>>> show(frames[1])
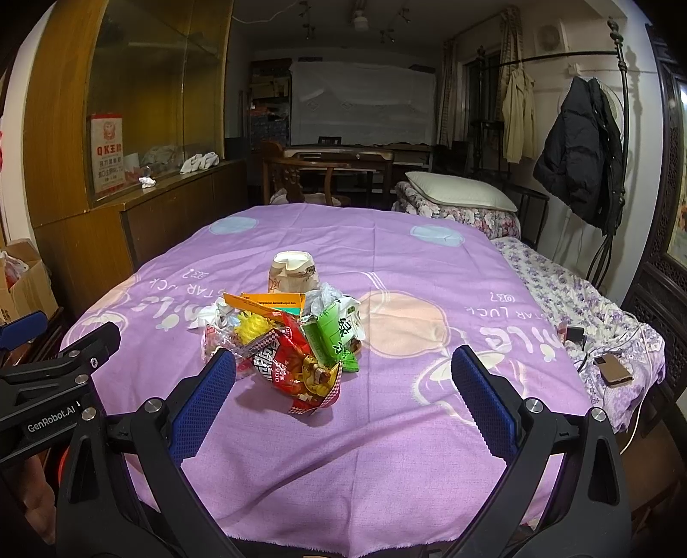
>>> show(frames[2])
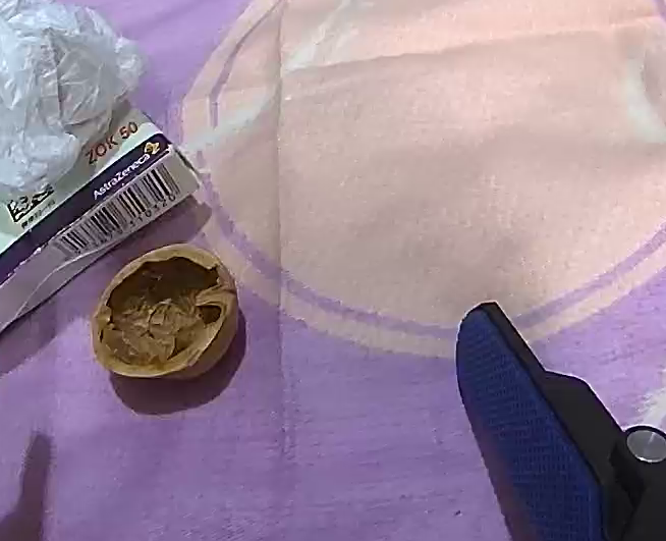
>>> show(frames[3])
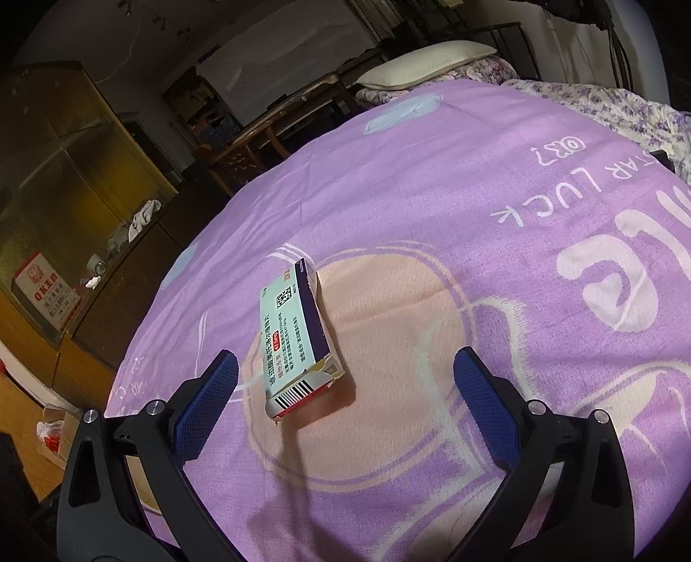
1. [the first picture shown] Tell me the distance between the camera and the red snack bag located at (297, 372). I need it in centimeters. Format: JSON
{"answer_cm": 24.4}
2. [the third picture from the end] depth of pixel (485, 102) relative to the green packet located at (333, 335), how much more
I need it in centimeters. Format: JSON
{"answer_cm": 165.1}
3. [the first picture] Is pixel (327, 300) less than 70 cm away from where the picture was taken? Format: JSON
{"answer": true}
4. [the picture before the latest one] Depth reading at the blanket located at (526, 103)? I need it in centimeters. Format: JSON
{"answer_cm": 14.8}
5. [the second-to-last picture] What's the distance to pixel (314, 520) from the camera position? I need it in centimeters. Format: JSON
{"answer_cm": 10.9}
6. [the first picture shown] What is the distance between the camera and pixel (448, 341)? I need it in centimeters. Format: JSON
{"answer_cm": 34.3}
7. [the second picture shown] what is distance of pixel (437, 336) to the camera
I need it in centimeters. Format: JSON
{"answer_cm": 12.3}
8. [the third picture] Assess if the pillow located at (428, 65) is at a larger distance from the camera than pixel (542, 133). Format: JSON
{"answer": true}
